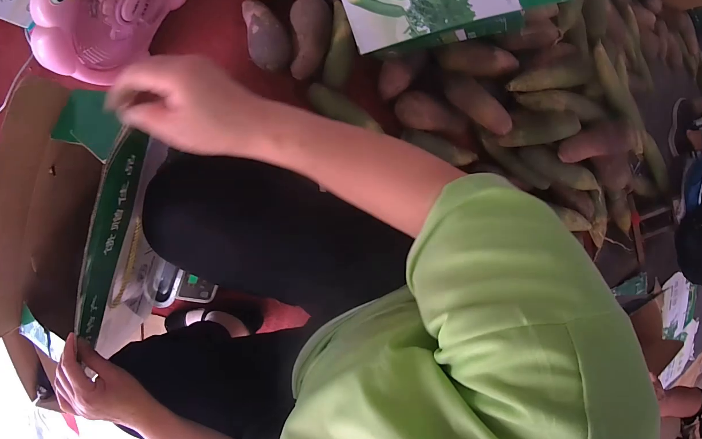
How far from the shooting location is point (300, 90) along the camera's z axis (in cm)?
66.4

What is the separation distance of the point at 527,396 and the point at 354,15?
1.758 feet

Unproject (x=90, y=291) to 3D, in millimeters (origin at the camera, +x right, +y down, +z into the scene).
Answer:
(-266, 76, 282)

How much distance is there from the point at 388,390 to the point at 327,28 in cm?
63.6

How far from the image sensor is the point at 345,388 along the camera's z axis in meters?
0.23

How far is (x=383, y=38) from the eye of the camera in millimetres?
481

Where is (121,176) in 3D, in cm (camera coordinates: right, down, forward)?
(-22.0, -4.0, 28.3)

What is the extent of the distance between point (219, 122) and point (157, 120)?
49 mm

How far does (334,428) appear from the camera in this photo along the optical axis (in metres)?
0.23

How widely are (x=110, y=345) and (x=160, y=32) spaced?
0.63 meters

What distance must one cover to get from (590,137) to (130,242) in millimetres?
771

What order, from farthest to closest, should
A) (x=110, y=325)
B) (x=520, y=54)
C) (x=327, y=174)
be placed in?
(x=520, y=54) → (x=110, y=325) → (x=327, y=174)

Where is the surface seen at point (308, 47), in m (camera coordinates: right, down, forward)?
(-0.080, -0.327, 0.609)

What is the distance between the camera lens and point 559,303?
156 millimetres

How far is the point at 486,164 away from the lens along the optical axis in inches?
28.47

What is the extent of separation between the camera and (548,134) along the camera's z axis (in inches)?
22.79

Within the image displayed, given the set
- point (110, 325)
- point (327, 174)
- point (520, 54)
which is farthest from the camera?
point (520, 54)

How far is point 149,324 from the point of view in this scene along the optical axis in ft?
2.39

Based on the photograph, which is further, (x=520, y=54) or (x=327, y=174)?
(x=520, y=54)

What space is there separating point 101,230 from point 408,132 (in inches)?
22.56

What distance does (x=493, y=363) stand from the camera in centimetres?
15.8
